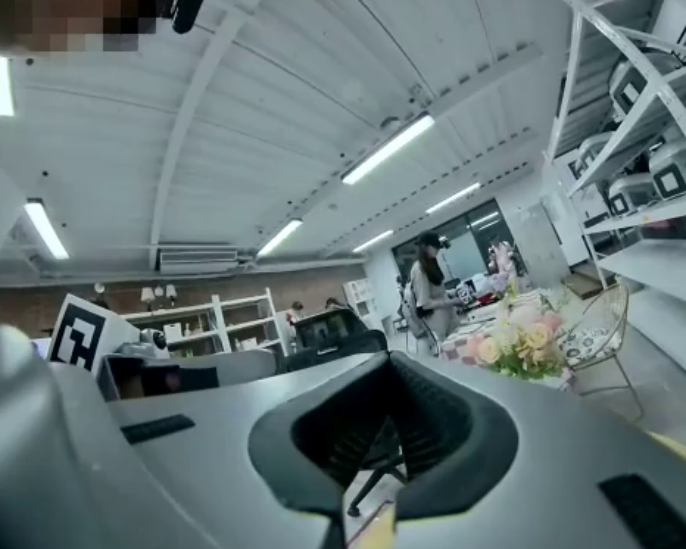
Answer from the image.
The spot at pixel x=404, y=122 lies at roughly 211.9 cm from the camera.
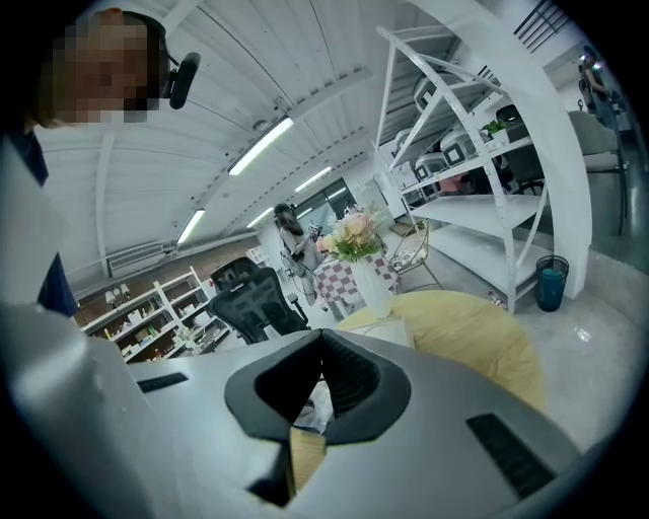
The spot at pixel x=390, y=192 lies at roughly 471.1 cm from the camera.
